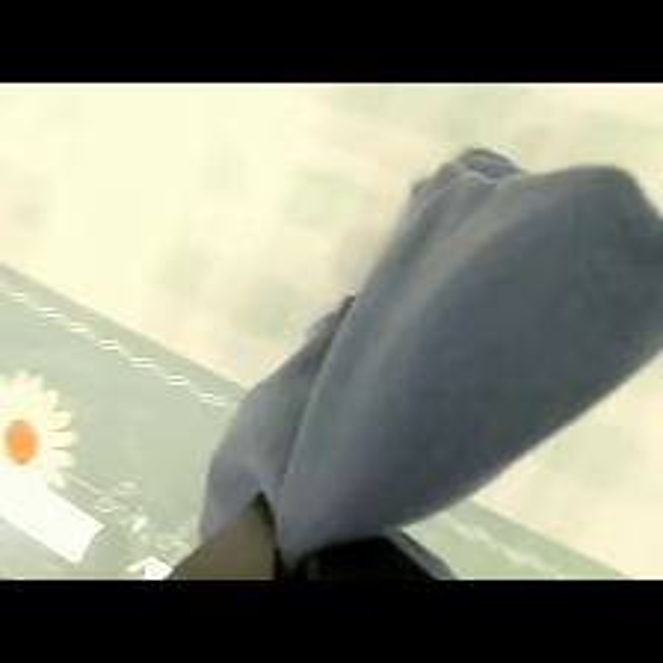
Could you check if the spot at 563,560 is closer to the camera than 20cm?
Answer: no
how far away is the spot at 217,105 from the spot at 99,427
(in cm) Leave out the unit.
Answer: 27.5
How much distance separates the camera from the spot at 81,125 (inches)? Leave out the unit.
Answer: 21.4
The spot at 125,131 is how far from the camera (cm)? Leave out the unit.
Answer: 52.5
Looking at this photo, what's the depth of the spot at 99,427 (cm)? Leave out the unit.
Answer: 56.9
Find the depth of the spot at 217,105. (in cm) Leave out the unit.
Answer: 48.8
